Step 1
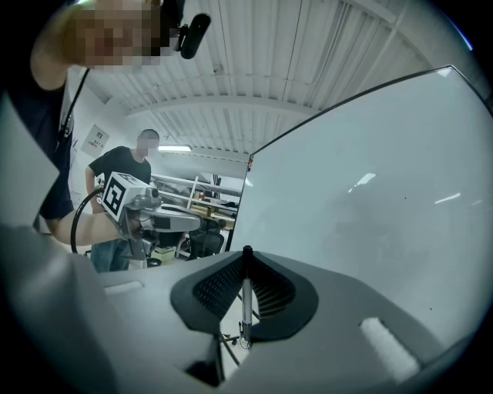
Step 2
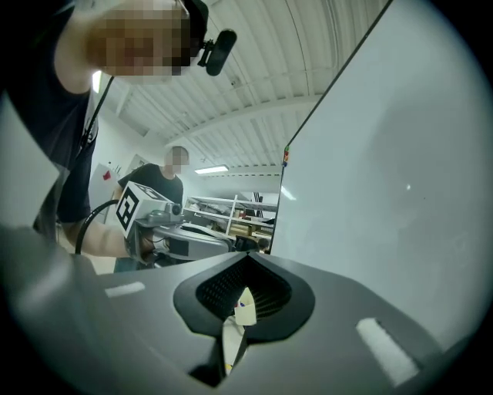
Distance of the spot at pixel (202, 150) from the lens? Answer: 9.0 feet
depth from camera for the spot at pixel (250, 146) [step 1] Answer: 8.5 feet
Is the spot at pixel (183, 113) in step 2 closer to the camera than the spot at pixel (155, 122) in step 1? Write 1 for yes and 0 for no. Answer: 1
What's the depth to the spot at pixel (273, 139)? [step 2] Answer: 6.7 feet
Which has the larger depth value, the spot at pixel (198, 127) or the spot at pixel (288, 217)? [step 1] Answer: the spot at pixel (198, 127)
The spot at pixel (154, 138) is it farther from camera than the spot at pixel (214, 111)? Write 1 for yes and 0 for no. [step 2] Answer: 1
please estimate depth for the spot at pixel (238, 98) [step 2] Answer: 4.5 feet
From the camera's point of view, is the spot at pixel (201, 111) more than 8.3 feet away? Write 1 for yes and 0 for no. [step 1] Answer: 0
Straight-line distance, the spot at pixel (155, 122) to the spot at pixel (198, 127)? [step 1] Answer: 3.8 feet
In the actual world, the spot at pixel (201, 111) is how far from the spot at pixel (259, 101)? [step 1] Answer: 3.6 feet
